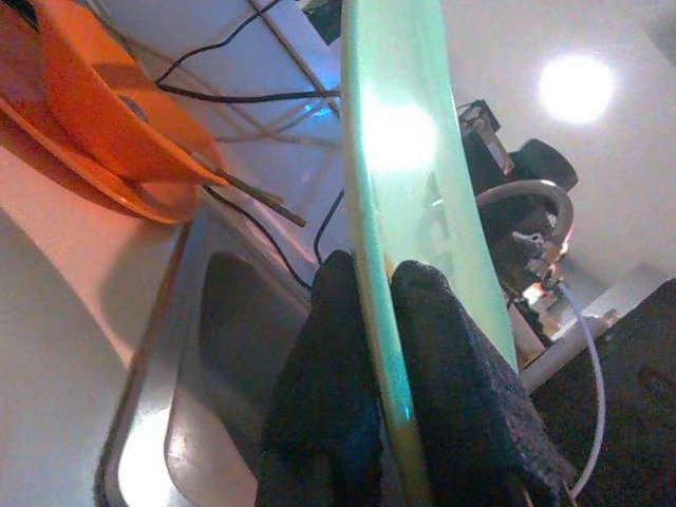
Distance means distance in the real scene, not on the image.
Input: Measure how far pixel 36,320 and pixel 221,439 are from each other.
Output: 99 millimeters
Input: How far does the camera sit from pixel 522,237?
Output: 431 millimeters
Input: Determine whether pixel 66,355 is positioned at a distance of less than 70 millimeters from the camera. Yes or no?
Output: no
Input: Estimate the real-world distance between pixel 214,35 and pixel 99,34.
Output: 135 millimeters
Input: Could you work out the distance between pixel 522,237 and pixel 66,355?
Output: 398 millimeters
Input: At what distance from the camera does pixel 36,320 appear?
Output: 164 millimeters
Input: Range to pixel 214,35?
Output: 469 millimeters
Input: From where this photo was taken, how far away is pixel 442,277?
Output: 82 millimeters
